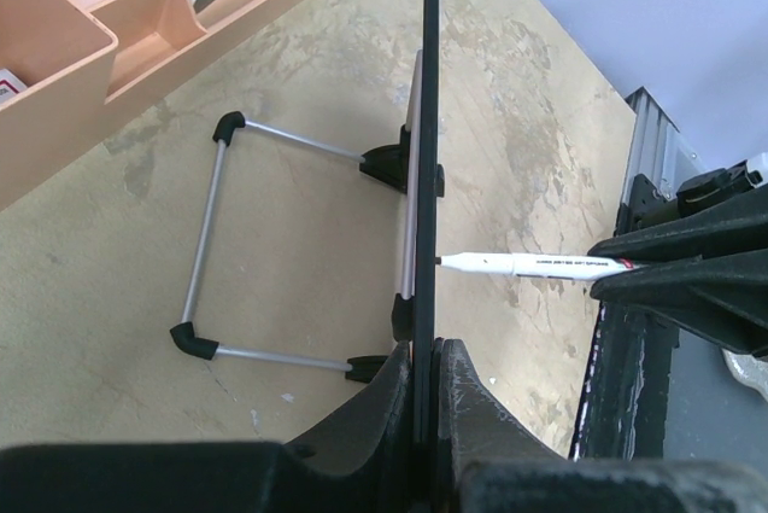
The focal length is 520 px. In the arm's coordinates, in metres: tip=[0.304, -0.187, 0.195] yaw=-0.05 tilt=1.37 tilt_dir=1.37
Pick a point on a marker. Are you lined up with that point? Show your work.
Marker: at (584, 268)
Where the gripper would land if lowered vertically: (244, 440)
Error right in the image ~ 0.074 m
Error up in the image ~ 0.052 m
Image right, in the arm's axes = (cos(yaw), sin(yaw)) = (cos(-0.05), sin(-0.05)) = (0.999, -0.050)
Image up, in the arm's axes = (-sin(yaw), cos(yaw)) = (0.050, 0.999)
Move = error right * image right + error up * image up = 0.074 * (0.999, -0.050) + 0.052 * (0.050, 0.999) = (0.077, 0.048) m
Target = tip + move = (0.304, -0.187) + (0.077, 0.048) = (0.381, -0.139) m
Distance to move = sqrt(0.077**2 + 0.048**2) = 0.091 m
Lined up (within 0.02 m)? 0.091 >= 0.02, so no
